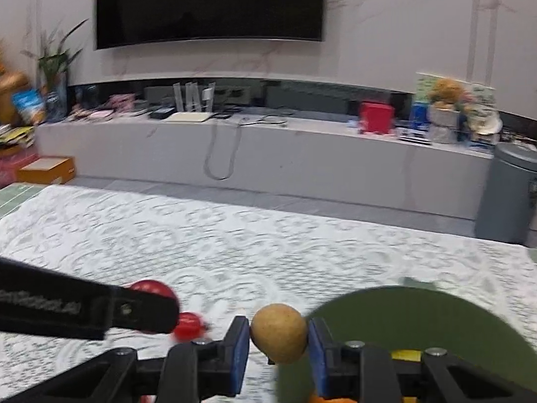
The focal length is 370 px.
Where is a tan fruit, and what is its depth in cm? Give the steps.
Position in the image: (278, 332)
Endpoints: (279, 303), (279, 364)
Size in pixels = 364 − 303 = 61 px
True size ≈ 2.4 cm
Depth = focal length × true size / size in pixels = 370 × 2.4 / 61 = 14.6 cm
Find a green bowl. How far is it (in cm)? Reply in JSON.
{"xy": [459, 331], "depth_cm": 26.9}
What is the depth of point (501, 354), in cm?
24.1
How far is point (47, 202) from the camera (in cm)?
59.5
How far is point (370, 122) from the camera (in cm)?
155.1
